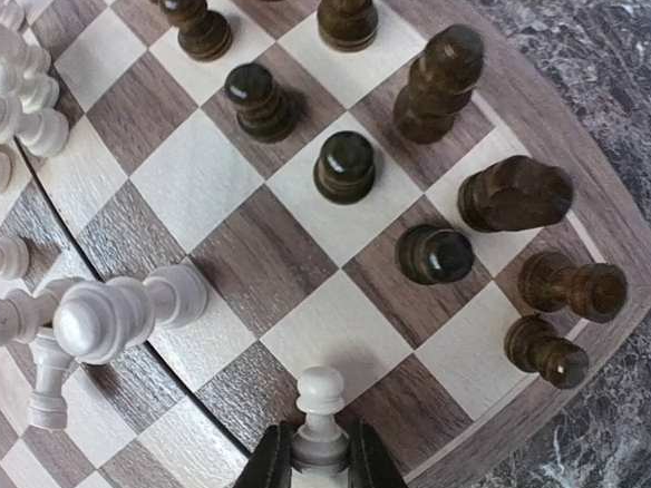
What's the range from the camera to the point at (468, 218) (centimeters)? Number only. 9.3
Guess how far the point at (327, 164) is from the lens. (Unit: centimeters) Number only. 7.5
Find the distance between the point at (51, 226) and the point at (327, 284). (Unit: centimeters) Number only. 9.3
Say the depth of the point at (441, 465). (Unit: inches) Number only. 3.9
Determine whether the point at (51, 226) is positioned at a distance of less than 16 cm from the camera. yes
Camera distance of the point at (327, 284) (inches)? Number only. 4.0
